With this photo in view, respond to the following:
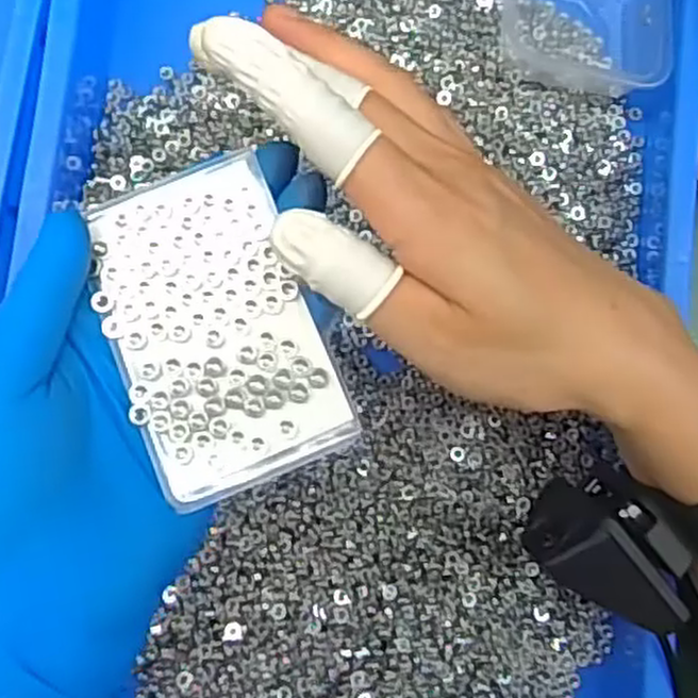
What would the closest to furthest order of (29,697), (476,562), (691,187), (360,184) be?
(360,184)
(29,697)
(691,187)
(476,562)

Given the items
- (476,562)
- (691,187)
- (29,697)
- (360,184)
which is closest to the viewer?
(360,184)

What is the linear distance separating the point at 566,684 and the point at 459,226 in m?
0.248

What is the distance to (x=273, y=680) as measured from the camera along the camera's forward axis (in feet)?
1.218

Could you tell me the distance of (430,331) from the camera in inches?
8.69

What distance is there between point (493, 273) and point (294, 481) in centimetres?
18.6

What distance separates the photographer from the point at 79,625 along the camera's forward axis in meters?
0.235

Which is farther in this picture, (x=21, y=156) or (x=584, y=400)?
(x=21, y=156)

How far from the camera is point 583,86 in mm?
372

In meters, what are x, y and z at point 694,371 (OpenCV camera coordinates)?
(0.105, 0.007, 0.240)

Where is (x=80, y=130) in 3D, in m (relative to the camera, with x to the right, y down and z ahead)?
(-0.124, -0.103, 0.382)

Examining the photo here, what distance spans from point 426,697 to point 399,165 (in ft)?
0.828

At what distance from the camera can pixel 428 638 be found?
36.3 cm

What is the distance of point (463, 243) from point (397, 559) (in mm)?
193

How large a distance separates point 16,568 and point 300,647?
17.1 centimetres

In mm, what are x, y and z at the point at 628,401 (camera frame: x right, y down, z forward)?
(83, 15, 236)

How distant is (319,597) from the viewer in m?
0.365

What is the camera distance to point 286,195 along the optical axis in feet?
0.826

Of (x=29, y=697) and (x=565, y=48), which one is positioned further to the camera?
(x=565, y=48)

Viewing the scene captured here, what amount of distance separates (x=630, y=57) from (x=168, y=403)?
0.901 ft

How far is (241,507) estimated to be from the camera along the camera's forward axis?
36.8cm

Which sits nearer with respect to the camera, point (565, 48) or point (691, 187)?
point (691, 187)

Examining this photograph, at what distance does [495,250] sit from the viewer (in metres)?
0.214
